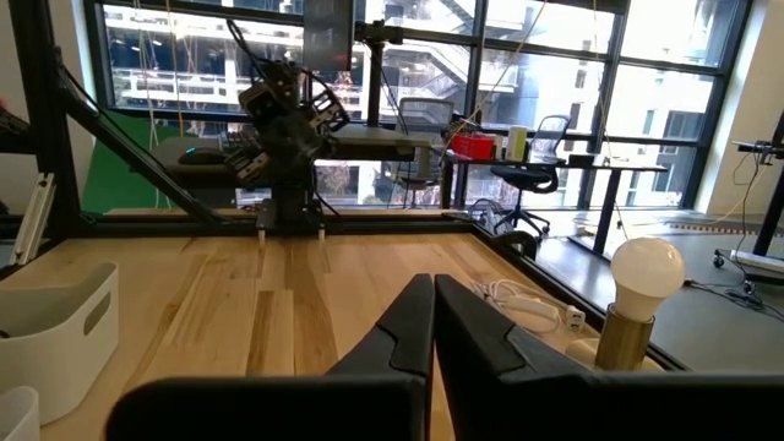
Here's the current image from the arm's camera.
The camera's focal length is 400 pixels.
If the bulb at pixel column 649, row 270 were pushed sideways toward the image's nearest edge, would it go right or left?
Answer:
right
To drop the bulb out of the shot soonest, which way should the camera pan, left or right?
Answer:
left
